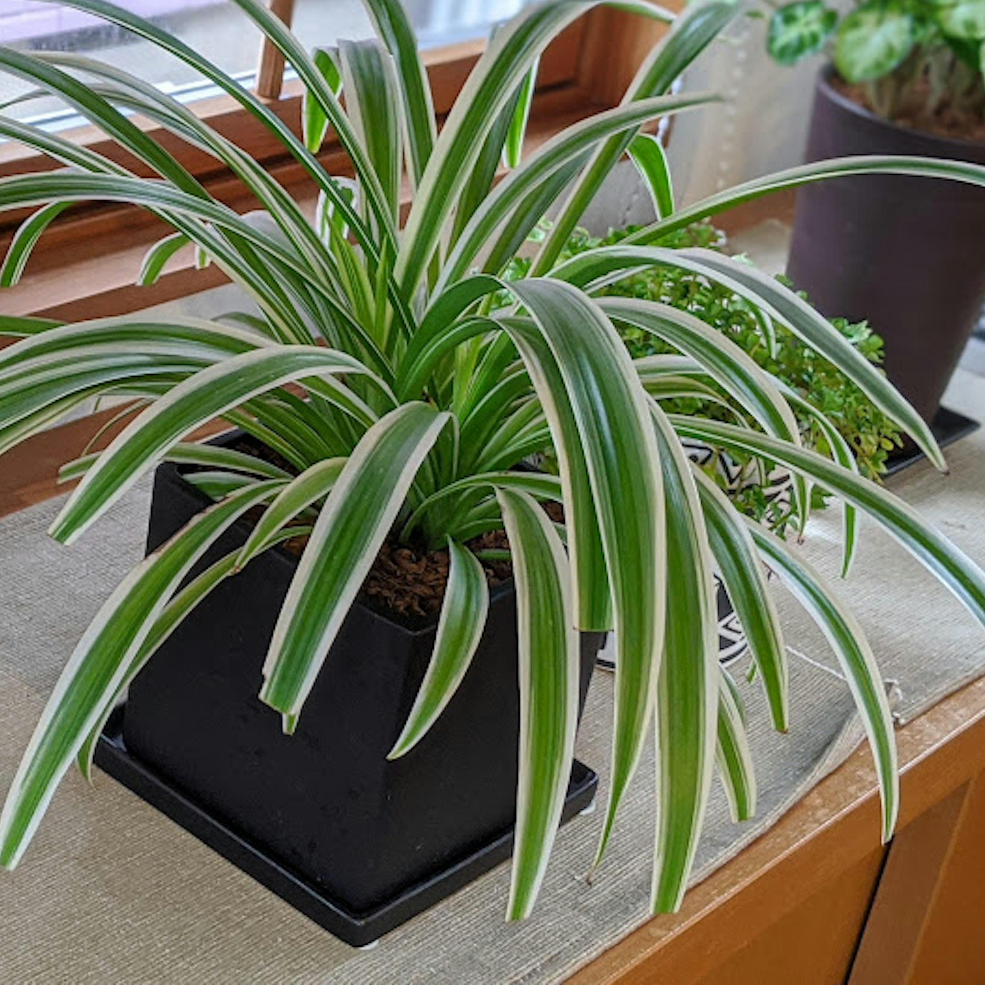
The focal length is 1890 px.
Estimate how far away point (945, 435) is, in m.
1.58
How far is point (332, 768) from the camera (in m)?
0.92
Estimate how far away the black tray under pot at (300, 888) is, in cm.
96.9
